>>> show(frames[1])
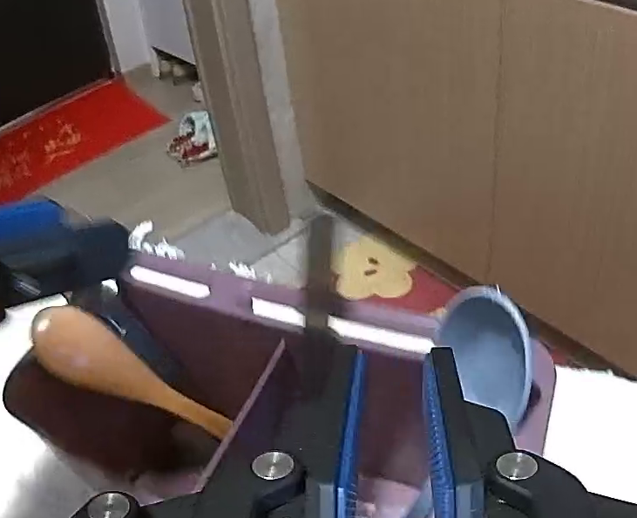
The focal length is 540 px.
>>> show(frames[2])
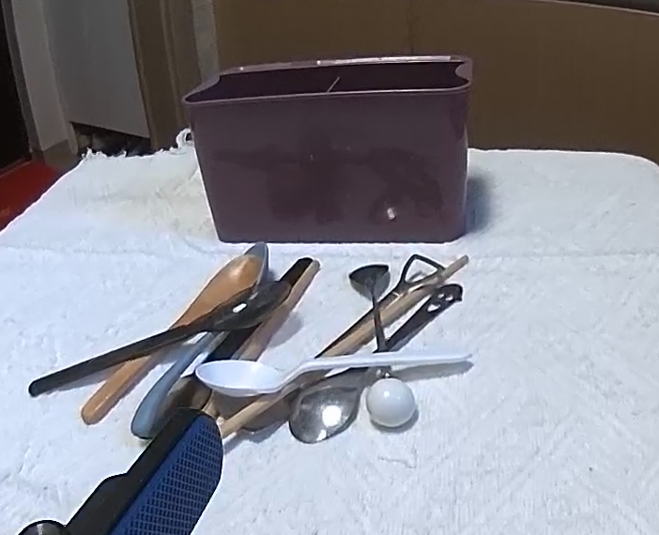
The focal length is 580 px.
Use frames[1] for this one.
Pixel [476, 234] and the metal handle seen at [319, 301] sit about 0.69 m from each other.
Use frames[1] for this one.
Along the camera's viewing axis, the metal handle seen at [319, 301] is 0.19 m out.
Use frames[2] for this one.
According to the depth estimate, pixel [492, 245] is 0.37 m from the camera.
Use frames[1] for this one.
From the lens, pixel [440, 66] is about 0.70 m away.
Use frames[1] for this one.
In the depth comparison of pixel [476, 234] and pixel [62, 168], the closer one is pixel [476, 234].
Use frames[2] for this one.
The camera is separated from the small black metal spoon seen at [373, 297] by 0.32 m.
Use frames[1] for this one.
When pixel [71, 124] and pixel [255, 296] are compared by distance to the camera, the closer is pixel [255, 296].
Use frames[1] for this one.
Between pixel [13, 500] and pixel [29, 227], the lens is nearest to pixel [29, 227].
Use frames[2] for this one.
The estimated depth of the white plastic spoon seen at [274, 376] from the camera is 0.28 m.
